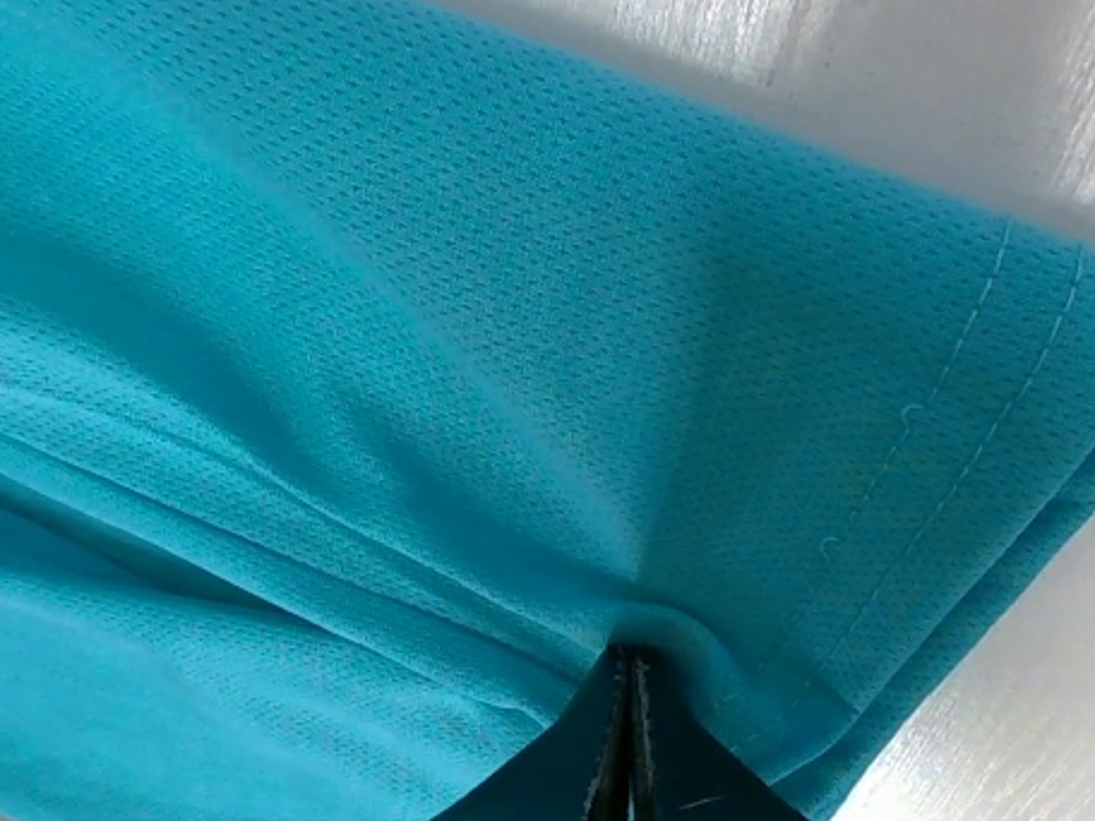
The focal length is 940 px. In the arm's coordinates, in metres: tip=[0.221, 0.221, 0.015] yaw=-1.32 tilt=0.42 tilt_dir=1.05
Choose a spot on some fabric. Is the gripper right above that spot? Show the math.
Fabric: at (351, 356)
Going straight down, the gripper lands at: (637, 641)
Error right in the image ~ -0.043 m
Error up in the image ~ 0.044 m
Image right, in the arm's axes = (cos(yaw), sin(yaw)) = (cos(-1.32), sin(-1.32)) = (0.248, -0.969)
Image up, in the arm's axes = (-sin(yaw), cos(yaw)) = (0.969, 0.248)
Move = error right * image right + error up * image up = -0.043 * (0.248, -0.969) + 0.044 * (0.969, 0.248) = (0.032, 0.053) m
Target = tip + move = (0.221, 0.221) + (0.032, 0.053) = (0.253, 0.274) m
Distance to move = sqrt(0.032**2 + 0.053**2) = 0.062 m
Lined up (within 0.02 m)? 0.062 >= 0.02, so no
